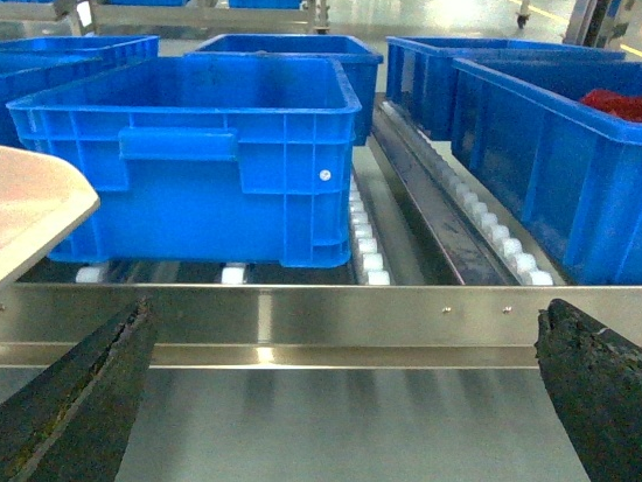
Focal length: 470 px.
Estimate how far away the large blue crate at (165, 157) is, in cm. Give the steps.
Physical size ≈ 26.9 cm
Edges: (57, 155), (350, 163)
Apparent size = √((350 - 57)² + (163 - 155)²) = 293 px
Distance = focal length · physical size / apparent size = 470 · 26.9 / 293 = 43.2 cm
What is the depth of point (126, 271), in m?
0.485
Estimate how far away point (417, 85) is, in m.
0.990
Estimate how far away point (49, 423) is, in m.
0.065
